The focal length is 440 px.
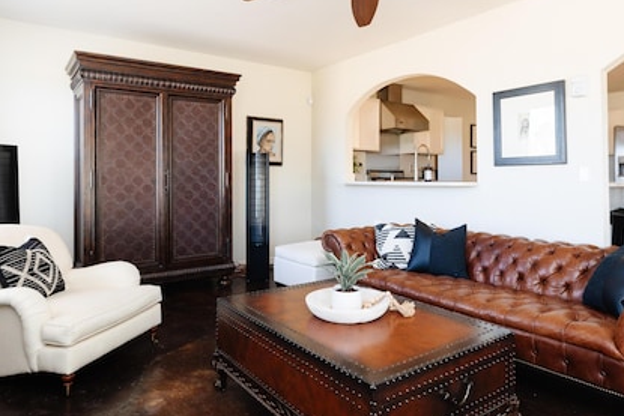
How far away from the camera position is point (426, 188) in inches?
180

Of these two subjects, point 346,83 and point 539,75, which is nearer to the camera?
point 539,75

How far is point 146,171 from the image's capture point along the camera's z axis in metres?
4.20

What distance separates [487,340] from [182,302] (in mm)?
2985

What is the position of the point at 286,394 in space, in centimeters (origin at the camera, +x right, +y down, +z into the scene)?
(-11, 81, 202)

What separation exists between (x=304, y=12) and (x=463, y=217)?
2392mm

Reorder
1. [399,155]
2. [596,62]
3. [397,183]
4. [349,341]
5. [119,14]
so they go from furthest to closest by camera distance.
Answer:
[399,155] → [397,183] → [119,14] → [596,62] → [349,341]

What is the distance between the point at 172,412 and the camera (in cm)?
232

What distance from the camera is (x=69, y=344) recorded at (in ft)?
8.05

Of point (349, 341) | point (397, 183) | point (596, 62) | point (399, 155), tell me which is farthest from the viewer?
point (399, 155)

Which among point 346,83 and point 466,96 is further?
point 466,96

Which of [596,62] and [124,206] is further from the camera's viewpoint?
[124,206]

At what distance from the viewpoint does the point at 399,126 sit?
6.35 m

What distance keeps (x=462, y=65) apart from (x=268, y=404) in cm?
339

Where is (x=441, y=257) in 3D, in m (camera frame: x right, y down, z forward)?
(1.01, 0.38, 3.51)

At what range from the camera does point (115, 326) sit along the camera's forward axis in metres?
2.75

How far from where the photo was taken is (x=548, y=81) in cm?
343

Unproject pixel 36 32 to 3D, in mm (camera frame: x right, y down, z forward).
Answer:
(-2649, -1696, 4125)

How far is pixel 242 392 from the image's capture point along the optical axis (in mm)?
2538

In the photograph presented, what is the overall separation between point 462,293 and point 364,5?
6.31ft

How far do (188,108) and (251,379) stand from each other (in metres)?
2.95

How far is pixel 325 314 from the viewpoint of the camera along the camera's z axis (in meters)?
2.23

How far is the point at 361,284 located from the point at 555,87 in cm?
216
